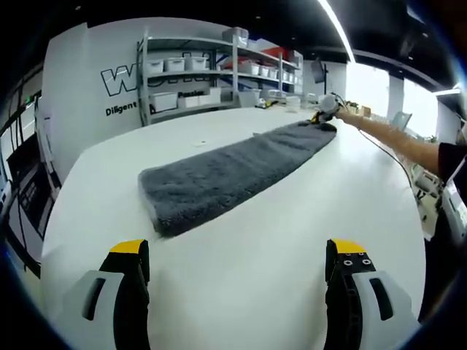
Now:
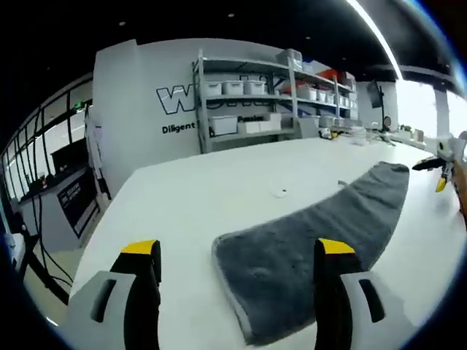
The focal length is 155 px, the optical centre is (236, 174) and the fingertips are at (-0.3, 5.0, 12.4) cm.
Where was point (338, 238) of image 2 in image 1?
[238, 166]
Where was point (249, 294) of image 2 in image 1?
[160, 198]
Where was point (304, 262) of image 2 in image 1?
[205, 179]
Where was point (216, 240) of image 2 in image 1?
[141, 172]
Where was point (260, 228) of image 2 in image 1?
[174, 163]
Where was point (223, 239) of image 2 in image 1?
[146, 171]
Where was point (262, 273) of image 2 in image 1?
[171, 186]
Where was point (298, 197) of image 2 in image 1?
[213, 145]
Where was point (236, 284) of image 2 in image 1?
[151, 194]
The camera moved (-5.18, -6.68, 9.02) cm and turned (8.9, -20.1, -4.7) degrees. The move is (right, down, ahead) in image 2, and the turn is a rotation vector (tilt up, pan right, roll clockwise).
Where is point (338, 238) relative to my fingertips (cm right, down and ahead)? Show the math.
Same point in image 1: (238, 166)
Lens distortion: too large to triangulate
Depth ≈ 18.3 cm
Right of the camera ≈ 15.6 cm
Down from the camera ≈ 9.7 cm
Offset = (right, down, depth) - fingertips = (15.6, 9.7, 18.3) - (-0.3, 5.0, 12.4) = (15.9, 4.7, 5.9) cm
Between the fingers? no
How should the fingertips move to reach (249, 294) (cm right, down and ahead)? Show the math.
Same point in image 1: (160, 198)
Lens distortion: too large to triangulate
Depth ≈ 13.1 cm
Right of the camera ≈ 1.5 cm
Down from the camera ≈ 12.9 cm
Offset = (right, down, depth) - fingertips = (1.5, 12.9, 13.1) - (-0.3, 5.0, 12.4) = (1.8, 7.9, 0.7) cm
Between the fingers? no
